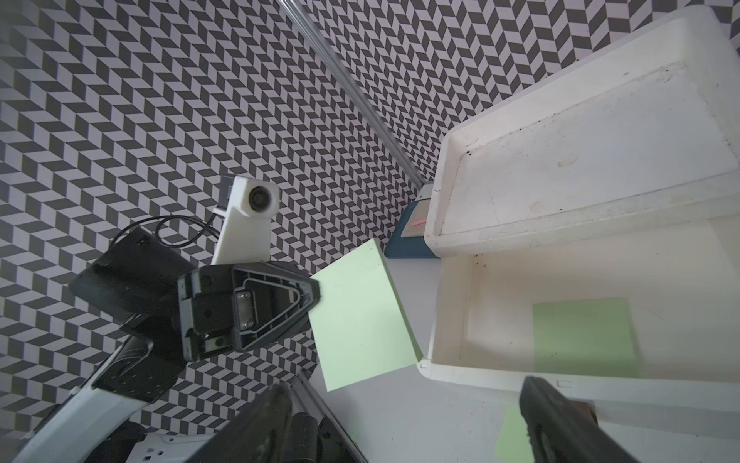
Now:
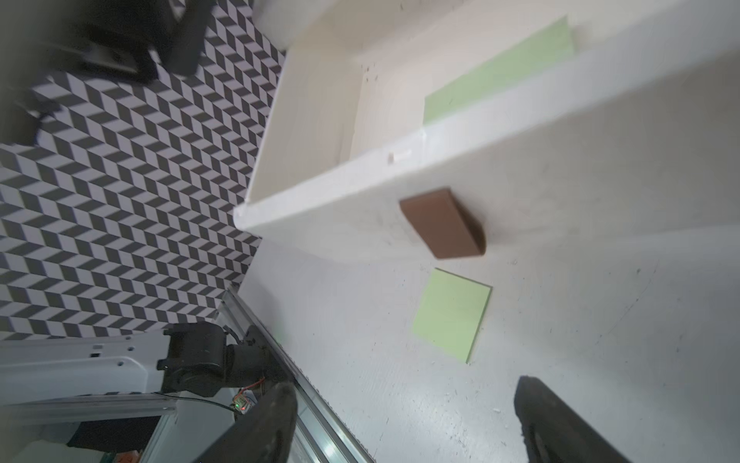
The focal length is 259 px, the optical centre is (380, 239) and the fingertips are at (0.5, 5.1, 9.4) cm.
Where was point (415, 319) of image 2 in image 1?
[497, 443]
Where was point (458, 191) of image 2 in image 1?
[595, 404]
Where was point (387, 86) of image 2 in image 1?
[497, 278]
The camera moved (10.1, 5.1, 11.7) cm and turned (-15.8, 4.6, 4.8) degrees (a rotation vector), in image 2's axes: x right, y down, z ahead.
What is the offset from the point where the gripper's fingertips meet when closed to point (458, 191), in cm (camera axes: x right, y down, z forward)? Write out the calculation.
Same point in image 1: (595, 404)
Lens distortion: small, but non-square pixels can throw off triangulation
Estimated depth ≈ 7.9 cm
Right of the camera = (x - centre x) * depth / focal length = (458 - 380) * 7.9 / 259 = 2.4 cm
Down from the camera = (y - centre y) * depth / focal length = (191 - 239) * 7.9 / 259 = -1.5 cm
From the fingertips = (right, down, depth) - fingertips = (2.4, -1.5, 7.9) - (0.5, 5.1, 9.4) = (1.9, -6.6, -1.5) cm
Between the fingers? no
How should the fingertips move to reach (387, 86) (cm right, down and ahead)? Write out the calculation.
Same point in image 1: (497, 278)
Lens distortion: small, but non-square pixels can throw off triangulation
Estimated depth ≈ 20.4 cm
Right of the camera ≈ 0.6 cm
Down from the camera ≈ -11.2 cm
From the fingertips = (right, down, depth) - fingertips = (0.6, -11.2, 20.4) - (0.5, 5.1, 9.4) = (0.1, -16.3, 11.0) cm
Between the fingers? no
